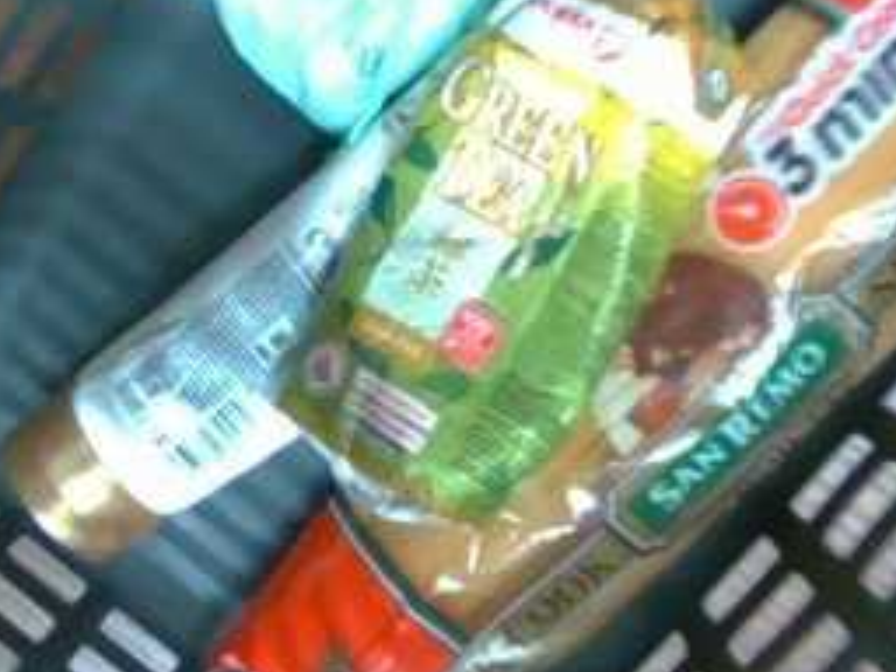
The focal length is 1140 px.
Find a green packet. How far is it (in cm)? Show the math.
Pixel: (533, 201)
Opposite edges: (393, 167), (644, 298)
Size in the image = √((644 − 393)² + (298 − 167)²) = 283 px
True size ≈ 6.9 cm
Depth = focal length × true size ÷ size in the image = 1140 × 6.9 ÷ 283 = 27.8 cm
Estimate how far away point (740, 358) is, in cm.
28.2
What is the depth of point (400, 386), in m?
0.275
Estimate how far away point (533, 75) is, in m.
0.272
